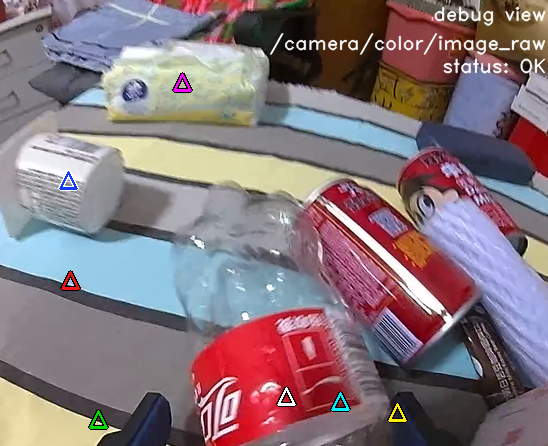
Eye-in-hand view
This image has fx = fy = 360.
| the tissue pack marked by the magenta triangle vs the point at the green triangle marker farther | The tissue pack marked by the magenta triangle |
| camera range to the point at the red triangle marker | 6.3 in |
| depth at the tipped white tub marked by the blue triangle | 6.1 in |
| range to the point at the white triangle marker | 3.1 in |
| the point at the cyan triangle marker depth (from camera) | 3.2 in |
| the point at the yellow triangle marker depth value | 3.5 in |
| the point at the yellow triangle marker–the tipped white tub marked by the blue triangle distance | 6.8 in |
